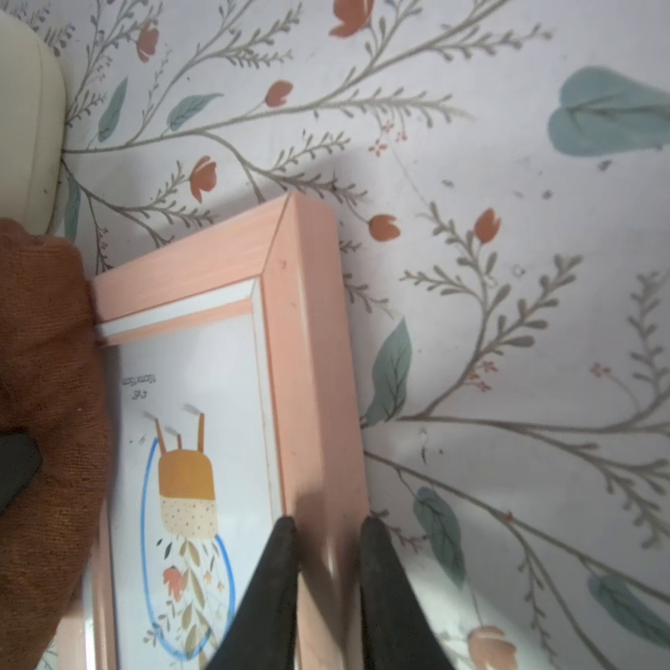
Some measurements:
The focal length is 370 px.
Prompt: In which direction and by how much should the end effector translate sideways to align with the brown cloth at pixel (23, 373)? No need to be exact. Reply in plain English.
Response: The left/right displacement of the brown cloth at pixel (23, 373) relative to the tool tip is 11 cm left.

Prompt: How far to go forward till I'm level with the brown cloth at pixel (23, 373)? No need to be exact. Reply in plain English.
Response: Looking down the gripper's axis, the fingertips are behind the brown cloth at pixel (23, 373) by 5 cm.

